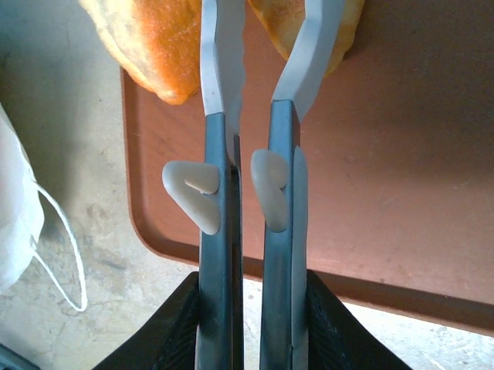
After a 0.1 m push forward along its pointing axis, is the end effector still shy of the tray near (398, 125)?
Nope.

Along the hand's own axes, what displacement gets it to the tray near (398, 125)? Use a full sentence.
The hand-frame displacement from the fingertips to the tray near (398, 125) is 72 mm right, 30 mm up and 75 mm forward.

